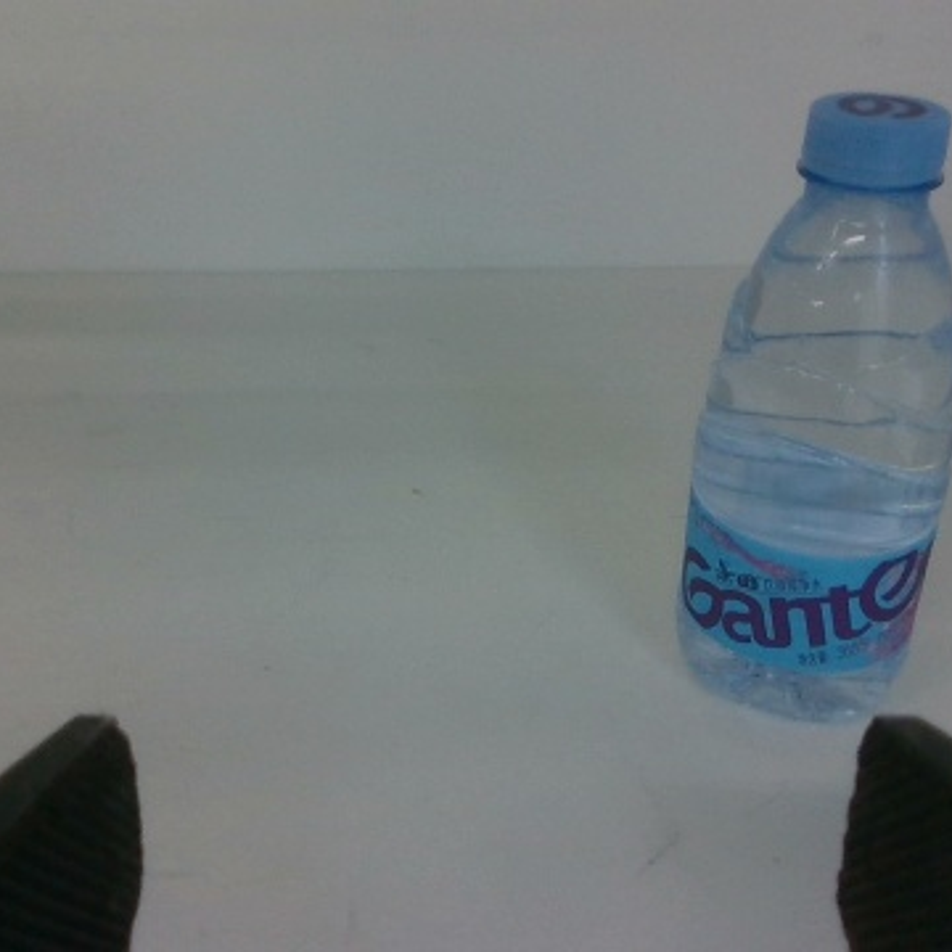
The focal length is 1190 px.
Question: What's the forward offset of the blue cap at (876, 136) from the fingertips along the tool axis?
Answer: 16.9 cm

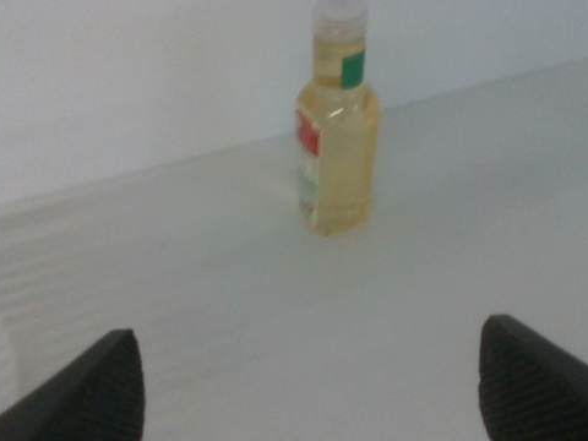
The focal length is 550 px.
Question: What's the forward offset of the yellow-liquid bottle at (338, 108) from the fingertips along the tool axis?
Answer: 34.1 cm

